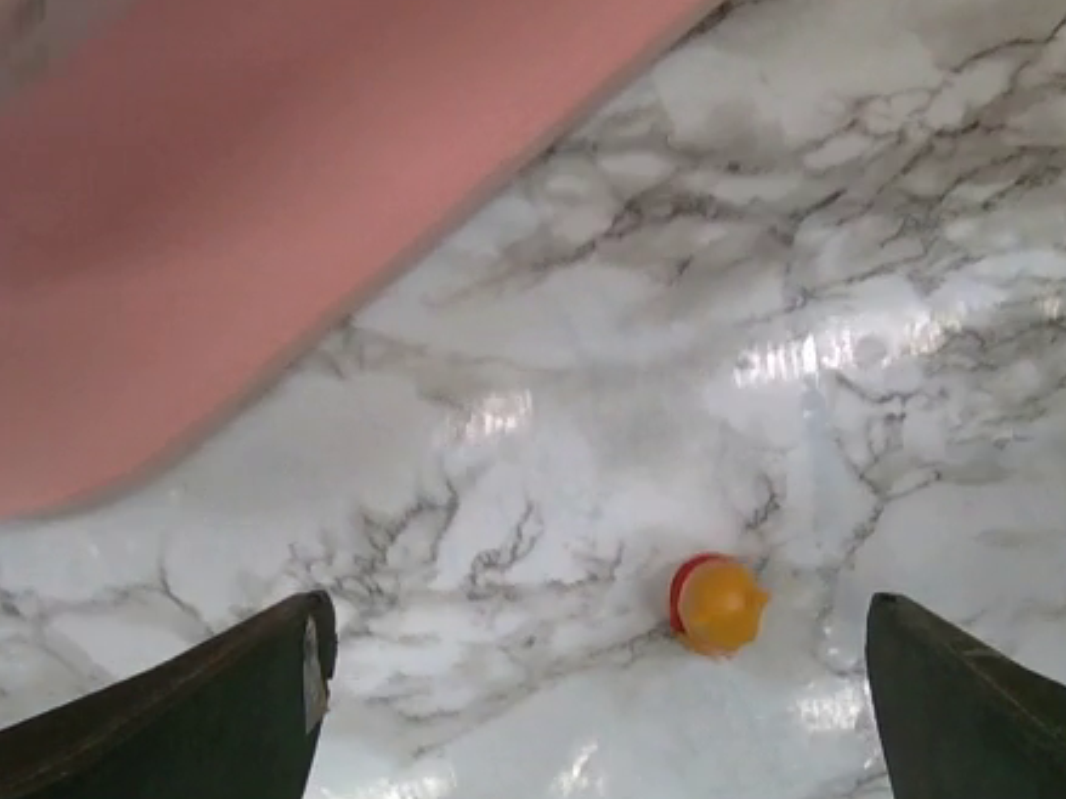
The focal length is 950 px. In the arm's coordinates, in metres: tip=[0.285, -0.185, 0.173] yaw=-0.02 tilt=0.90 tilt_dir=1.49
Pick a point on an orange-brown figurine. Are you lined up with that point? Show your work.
Orange-brown figurine: at (715, 596)
Where the gripper would land, going straight down: (579, 568)
Offset right in the image ≈ 0.037 m
Offset up in the image ≈ -0.006 m
Image right, in the arm's axes = (cos(yaw), sin(yaw)) = (cos(-0.02), sin(-0.02)) = (1.000, -0.020)
Image up, in the arm's axes = (-sin(yaw), cos(yaw)) = (0.020, 1.000)
Move = offset right × image right + offset up × image up = 0.037 × (1.000, -0.020) + (-0.006) × (0.020, 1.000) = (0.037, -0.007) m
New position = tip + move = (0.285, -0.185) + (0.037, -0.007) = (0.322, -0.192) m
Length of the move = √(0.037² + (-0.007)²) = 0.038 m
Lined up (within 0.02 m)? 0.038 ≥ 0.02, so no
